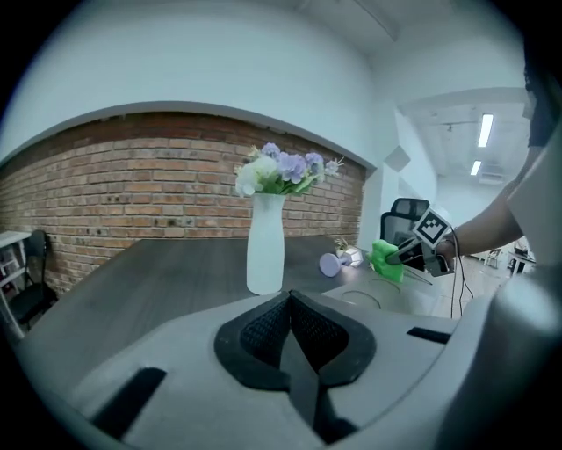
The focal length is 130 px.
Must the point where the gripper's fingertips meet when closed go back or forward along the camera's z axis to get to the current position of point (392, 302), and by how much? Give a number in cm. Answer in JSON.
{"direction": "forward", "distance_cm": 9.6}

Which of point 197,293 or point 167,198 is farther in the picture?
point 167,198

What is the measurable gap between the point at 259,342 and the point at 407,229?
1300 millimetres

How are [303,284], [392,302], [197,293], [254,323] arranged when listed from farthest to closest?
[303,284], [197,293], [392,302], [254,323]

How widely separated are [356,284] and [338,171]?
3.155ft

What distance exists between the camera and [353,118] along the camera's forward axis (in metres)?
0.81

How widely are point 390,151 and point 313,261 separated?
1209 millimetres

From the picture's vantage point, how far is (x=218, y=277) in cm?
34.0

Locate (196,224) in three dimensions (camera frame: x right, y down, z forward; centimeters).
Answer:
(-47.3, -0.6, 62.9)

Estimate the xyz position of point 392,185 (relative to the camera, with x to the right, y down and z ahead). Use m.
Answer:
(1.078, -0.403, 1.103)

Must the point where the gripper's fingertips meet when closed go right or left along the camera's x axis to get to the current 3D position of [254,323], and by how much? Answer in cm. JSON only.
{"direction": "left", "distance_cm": 2.4}

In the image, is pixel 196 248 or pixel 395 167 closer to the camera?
pixel 196 248

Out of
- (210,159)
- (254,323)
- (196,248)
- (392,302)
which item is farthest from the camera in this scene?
(210,159)

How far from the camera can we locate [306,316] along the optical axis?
0.250 feet

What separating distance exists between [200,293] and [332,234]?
1.01 metres

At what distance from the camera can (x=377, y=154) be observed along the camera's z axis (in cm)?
100.9

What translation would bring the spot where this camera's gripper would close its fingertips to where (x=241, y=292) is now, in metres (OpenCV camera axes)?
(-0.113, 0.109, 0.185)

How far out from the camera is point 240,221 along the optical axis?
2.408 ft

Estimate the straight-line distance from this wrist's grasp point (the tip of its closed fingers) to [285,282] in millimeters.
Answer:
273

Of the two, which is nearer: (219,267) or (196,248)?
(219,267)

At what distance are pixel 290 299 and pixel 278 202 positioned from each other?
0.22 m

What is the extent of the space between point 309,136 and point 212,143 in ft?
1.87

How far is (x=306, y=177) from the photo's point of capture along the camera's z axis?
0.26 metres

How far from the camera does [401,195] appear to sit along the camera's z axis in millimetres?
1460

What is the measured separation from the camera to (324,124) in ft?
2.33

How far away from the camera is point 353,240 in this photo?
4.033ft

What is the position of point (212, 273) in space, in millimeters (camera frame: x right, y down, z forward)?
(-215, 143, 354)
